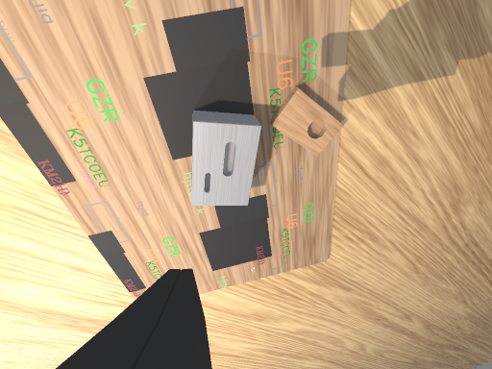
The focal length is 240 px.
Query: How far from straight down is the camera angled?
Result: about 35°
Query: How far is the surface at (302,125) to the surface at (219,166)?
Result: about 3.7 inches
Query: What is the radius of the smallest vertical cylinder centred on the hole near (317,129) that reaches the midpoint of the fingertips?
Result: about 5.2 inches
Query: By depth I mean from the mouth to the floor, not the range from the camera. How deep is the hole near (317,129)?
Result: about 0.3 inches
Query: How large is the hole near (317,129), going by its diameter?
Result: about 0.8 inches
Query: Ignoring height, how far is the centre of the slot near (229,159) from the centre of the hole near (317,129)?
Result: about 3.8 inches
